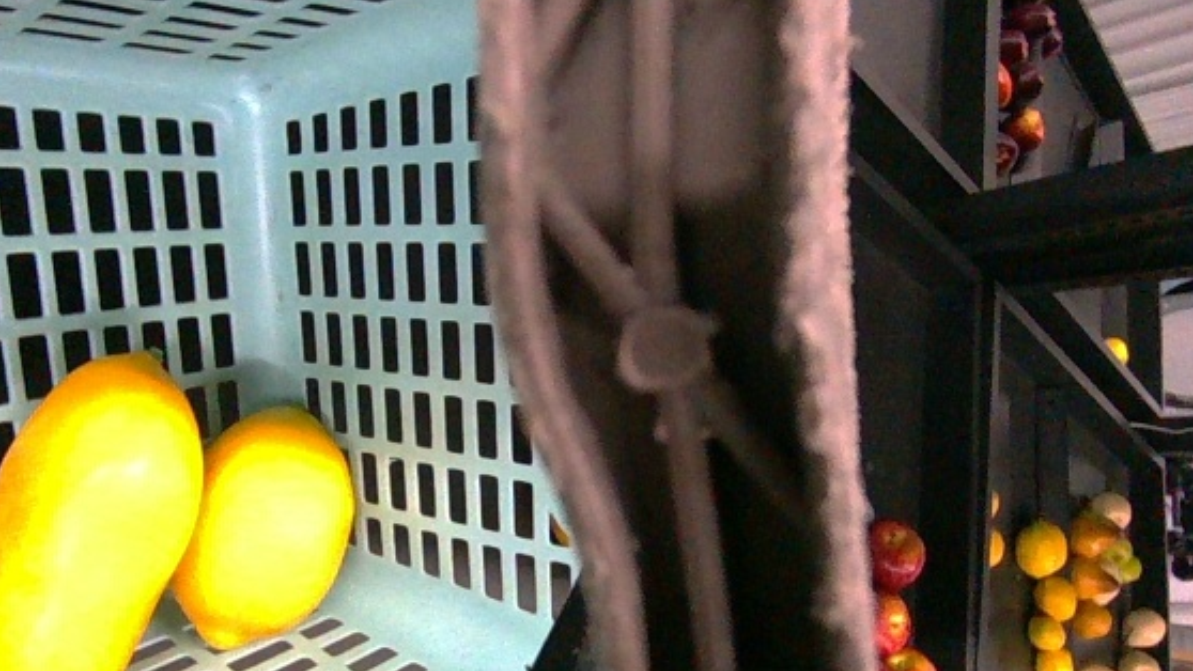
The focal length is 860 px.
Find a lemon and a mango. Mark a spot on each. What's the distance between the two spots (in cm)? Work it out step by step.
Lemon: pixel (270, 524), depth ≈ 29.6 cm
Mango: pixel (82, 541), depth ≈ 24.7 cm
Gap in the image plane ≈ 3.8 cm
Depth gap = 29.6 - 24.7 = 4.9 cm
Straight-line distance = √(gap in the image plane² + depth gap²) = √(3.8² + 4.9²) = 6.2 cm
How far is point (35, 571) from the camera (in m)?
0.244
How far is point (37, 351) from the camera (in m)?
0.280
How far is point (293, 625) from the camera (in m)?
0.321
